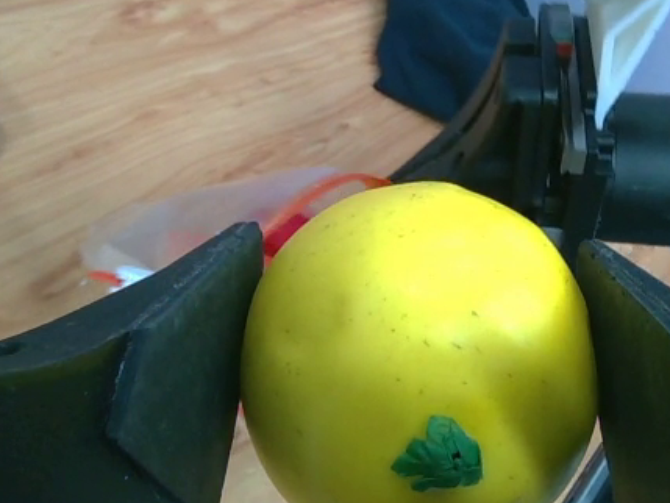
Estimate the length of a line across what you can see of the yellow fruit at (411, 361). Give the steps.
Actual size ≈ 6.7 cm
Opposite edges: (242, 361), (594, 361)
Apparent size = 594 − 242 = 352 px
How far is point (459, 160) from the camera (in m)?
0.221
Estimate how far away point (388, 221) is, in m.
0.120
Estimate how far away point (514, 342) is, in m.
0.104
